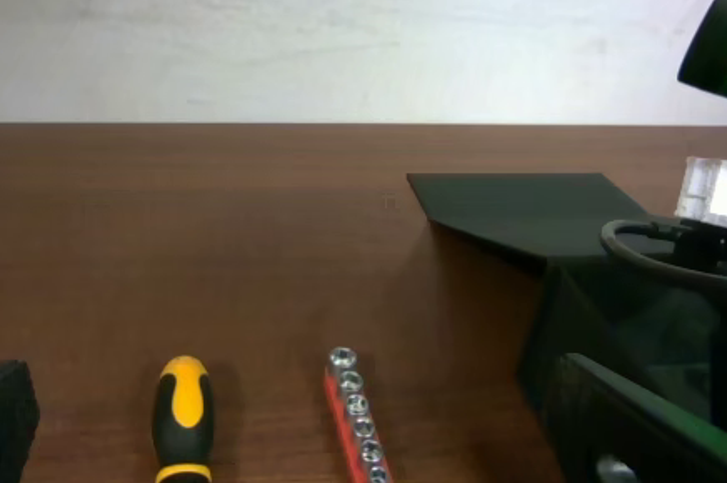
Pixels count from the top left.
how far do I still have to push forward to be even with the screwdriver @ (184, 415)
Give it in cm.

about 11 cm

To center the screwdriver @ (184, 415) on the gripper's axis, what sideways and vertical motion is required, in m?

left 0.05 m, down 0.13 m

